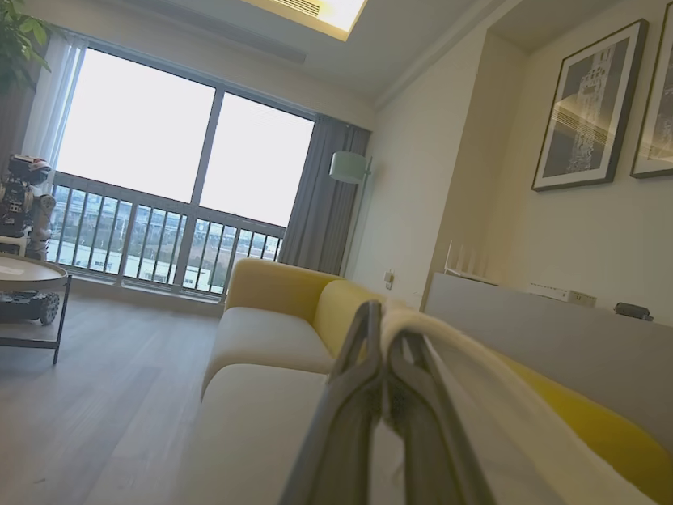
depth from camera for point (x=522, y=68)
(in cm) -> Approx. 197.4 cm.
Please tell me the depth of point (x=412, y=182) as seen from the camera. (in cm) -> Approx. 242.1 cm.
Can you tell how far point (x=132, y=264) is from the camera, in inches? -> Approx. 131.6 in.
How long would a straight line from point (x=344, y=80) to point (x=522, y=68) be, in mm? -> Approx. 1758 mm.
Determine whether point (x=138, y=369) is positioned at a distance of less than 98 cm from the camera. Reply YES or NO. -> NO.
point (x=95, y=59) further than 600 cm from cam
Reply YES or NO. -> NO.
